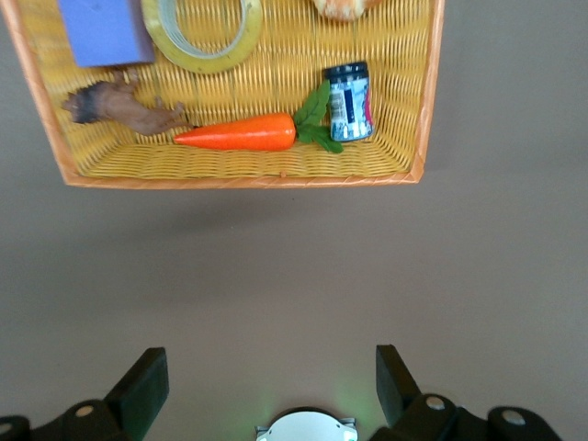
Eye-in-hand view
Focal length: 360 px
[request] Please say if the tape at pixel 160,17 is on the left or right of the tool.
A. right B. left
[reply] B
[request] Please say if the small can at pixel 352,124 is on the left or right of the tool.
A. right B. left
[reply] A
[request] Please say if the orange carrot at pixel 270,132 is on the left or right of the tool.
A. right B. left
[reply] B
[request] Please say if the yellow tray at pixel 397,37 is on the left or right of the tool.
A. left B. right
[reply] B
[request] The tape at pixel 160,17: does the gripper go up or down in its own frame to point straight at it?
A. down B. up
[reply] B
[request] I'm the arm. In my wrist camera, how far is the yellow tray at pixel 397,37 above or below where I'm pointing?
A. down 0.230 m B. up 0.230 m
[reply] B
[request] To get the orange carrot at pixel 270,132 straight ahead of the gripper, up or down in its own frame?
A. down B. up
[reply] B
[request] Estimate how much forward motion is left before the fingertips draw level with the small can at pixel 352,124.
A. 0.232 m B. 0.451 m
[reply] A
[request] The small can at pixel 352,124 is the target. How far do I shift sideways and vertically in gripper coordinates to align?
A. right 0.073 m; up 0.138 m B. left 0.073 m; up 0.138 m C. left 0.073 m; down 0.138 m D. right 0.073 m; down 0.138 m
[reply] A
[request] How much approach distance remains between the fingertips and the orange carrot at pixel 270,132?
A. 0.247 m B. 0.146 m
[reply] A
